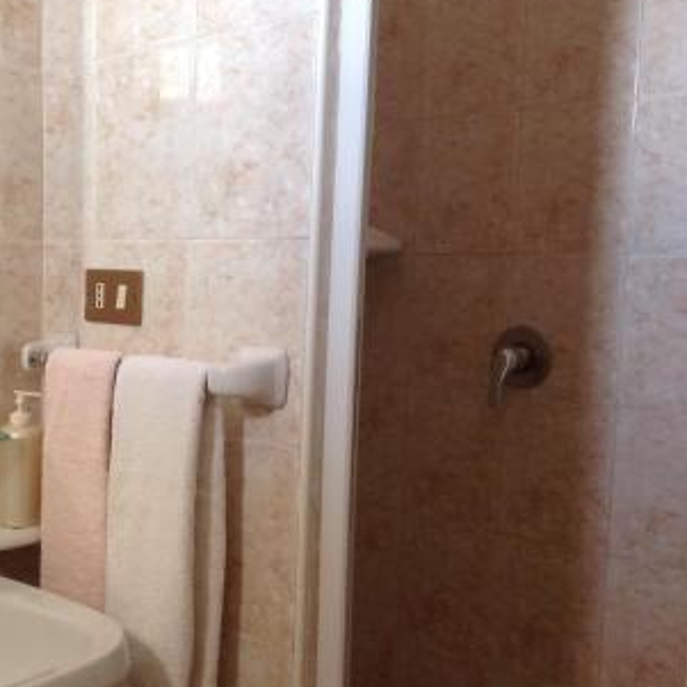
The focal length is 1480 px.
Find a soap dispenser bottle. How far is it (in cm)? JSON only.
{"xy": [19, 466], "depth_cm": 174.6}
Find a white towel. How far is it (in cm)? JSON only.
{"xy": [167, 558], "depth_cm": 160.2}
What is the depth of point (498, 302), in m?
2.032
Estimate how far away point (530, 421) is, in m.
2.014
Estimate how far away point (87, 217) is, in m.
1.818
